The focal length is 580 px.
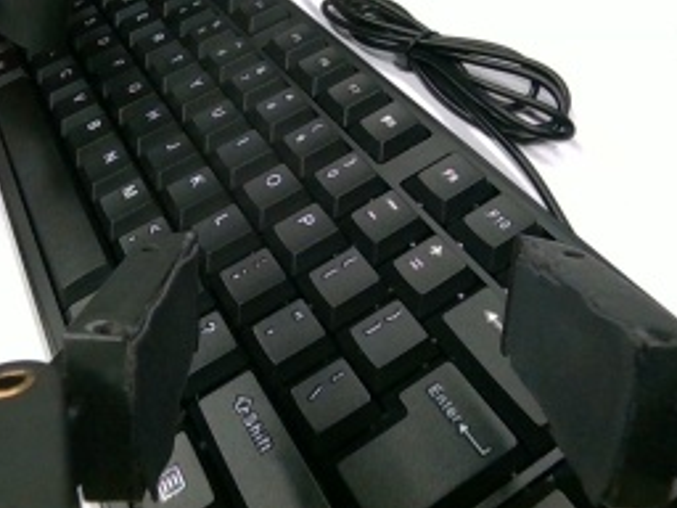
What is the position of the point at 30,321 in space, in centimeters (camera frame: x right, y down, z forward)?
(-9.3, 2.0, 16.7)

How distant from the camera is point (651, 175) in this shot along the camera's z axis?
0.593ft

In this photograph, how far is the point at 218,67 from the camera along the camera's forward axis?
0.20 meters

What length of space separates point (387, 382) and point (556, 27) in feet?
0.56

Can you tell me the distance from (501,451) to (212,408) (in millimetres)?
62

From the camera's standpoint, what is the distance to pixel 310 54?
0.20 metres

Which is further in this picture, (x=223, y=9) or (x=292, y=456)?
(x=223, y=9)

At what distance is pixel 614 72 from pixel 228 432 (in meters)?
0.18

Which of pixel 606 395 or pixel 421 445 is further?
pixel 421 445

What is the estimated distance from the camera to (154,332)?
0.233 ft

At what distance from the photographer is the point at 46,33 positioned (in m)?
0.18

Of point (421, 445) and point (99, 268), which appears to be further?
point (99, 268)

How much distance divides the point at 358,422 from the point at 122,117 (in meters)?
0.13

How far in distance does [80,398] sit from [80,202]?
12.2 cm

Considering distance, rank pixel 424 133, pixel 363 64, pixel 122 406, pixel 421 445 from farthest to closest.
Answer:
1. pixel 363 64
2. pixel 424 133
3. pixel 421 445
4. pixel 122 406

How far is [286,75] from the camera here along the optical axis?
199mm

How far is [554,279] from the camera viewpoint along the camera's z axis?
8.4 cm

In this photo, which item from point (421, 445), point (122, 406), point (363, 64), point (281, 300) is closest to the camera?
point (122, 406)

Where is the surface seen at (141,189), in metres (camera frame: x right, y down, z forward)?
(-0.060, -0.020, 0.171)

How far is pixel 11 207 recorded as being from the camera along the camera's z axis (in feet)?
0.59

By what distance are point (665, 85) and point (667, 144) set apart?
30 millimetres

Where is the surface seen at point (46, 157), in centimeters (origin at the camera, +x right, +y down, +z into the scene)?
(-9.9, -3.3, 18.6)

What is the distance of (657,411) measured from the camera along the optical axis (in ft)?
0.23
